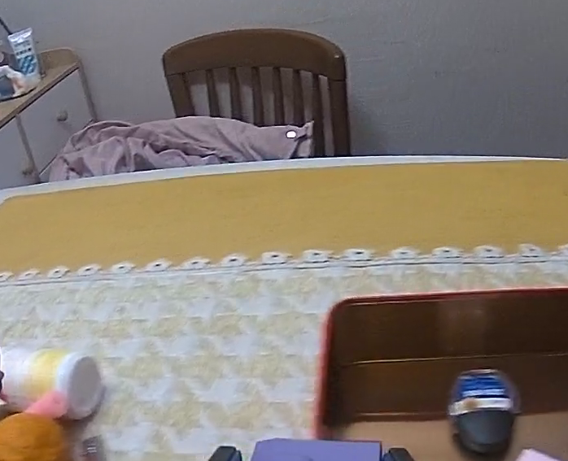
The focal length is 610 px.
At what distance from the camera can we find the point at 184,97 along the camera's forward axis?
133.8 centimetres

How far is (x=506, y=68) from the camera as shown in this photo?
1.23 m

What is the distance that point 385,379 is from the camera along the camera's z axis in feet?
1.18

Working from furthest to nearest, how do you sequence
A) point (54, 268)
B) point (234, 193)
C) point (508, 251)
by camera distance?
point (234, 193)
point (54, 268)
point (508, 251)

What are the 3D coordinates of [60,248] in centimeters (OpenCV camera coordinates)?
(-22.9, 1.3, 59.3)

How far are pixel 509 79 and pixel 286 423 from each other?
1.10 metres

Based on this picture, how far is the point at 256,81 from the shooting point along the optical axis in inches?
50.18

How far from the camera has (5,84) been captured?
1.13 metres

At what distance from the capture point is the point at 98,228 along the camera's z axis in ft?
2.02

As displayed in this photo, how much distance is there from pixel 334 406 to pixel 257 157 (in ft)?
2.58

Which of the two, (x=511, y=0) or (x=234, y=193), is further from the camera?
(x=511, y=0)

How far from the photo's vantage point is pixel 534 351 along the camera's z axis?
1.162 feet

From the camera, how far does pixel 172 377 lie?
40.5 centimetres

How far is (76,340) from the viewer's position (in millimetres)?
460

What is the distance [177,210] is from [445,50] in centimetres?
84.4

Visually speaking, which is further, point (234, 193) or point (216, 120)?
point (216, 120)

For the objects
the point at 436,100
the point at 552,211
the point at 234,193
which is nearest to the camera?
the point at 552,211

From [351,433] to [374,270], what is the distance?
16.7 centimetres

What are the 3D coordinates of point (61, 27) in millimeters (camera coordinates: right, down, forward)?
(-517, -488, 1300)

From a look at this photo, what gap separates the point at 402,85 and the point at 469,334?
1.01 metres

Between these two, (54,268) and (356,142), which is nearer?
(54,268)

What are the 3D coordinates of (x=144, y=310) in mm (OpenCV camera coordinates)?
(-113, 63, 479)

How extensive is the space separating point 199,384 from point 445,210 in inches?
10.89
